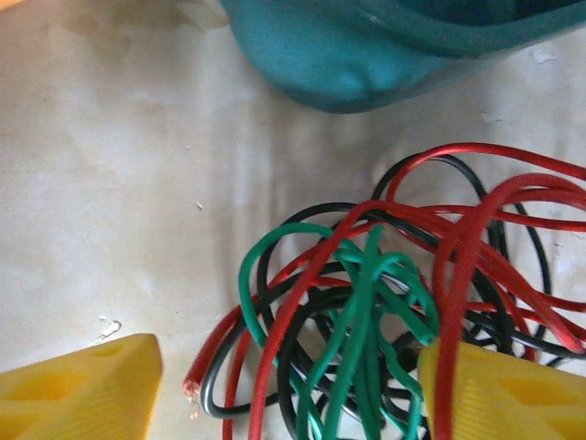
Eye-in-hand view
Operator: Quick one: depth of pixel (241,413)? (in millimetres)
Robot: Around 116 mm.
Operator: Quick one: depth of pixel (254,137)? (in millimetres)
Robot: Around 133 mm.
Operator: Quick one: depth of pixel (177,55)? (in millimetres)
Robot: Around 129 mm.
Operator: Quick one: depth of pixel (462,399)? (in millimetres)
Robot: Around 72 mm.
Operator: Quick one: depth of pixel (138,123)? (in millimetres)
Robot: Around 122 mm.
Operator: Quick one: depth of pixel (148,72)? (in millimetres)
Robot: Around 125 mm.
